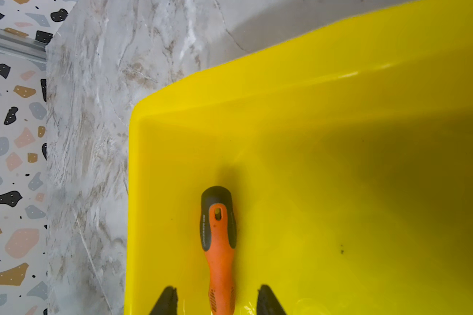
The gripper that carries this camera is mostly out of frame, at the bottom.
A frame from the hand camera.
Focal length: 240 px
**Question:** from the fingertips, is the screwdriver under 5.8 inches away
Yes or no?
**Answer:** yes

